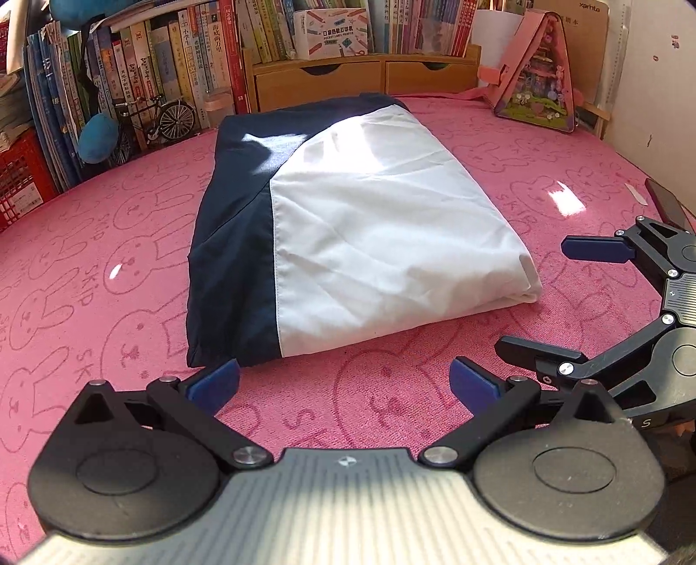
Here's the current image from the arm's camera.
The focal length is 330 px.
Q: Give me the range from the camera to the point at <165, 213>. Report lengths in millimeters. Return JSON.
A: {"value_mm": 296}
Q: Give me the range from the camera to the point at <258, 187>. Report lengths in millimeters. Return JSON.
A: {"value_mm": 214}
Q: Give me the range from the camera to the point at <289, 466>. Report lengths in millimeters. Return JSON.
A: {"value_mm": 57}
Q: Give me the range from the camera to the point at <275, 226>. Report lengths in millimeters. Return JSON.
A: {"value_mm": 195}
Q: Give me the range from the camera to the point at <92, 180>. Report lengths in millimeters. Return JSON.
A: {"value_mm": 383}
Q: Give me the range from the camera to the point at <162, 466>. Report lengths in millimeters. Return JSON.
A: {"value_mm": 49}
